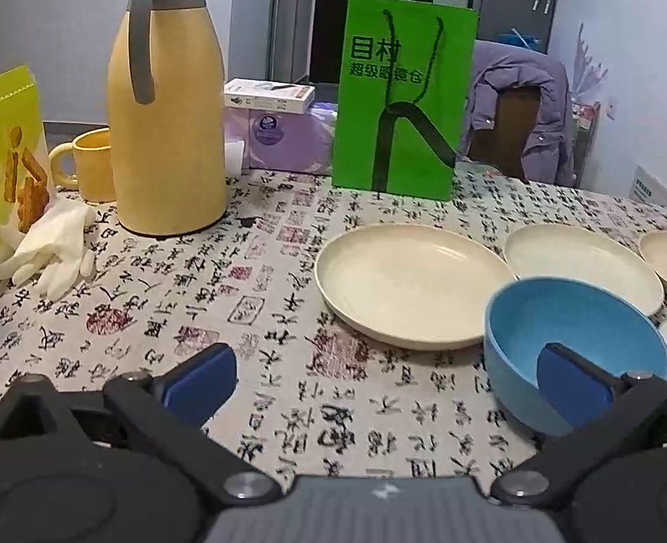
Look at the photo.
**what is distance of pixel x=661, y=15 to the camera
A rough figure will do. Reply in plain English.**
Pixel x=661, y=15 sits about 1274 mm away.

**what depth is pixel x=582, y=372 at
A rough figure will do. Reply in plain English.**
Approximately 107 mm.

**Distance of pixel x=275, y=462 from the lens? A rough figure will do. Reply in plain English.**
Maybe 298 mm.

**Please determine how far apart pixel x=275, y=462 and pixel x=591, y=73 are. A rough figure will do. Reply in plain English.**
It comes to 2413 mm.

**Say the depth of pixel x=140, y=436. A rough figure will do. Reply in plain English.**
Looks like 78 mm.

**Q: distance between pixel x=660, y=24 and pixel x=140, y=436? A rough figure will do. Reply in plain English.**
Looks like 1991 mm.

**which one closer to camera, pixel x=660, y=24 or pixel x=591, y=73? Reply in plain English.**
It looks like pixel x=660, y=24 is nearer.

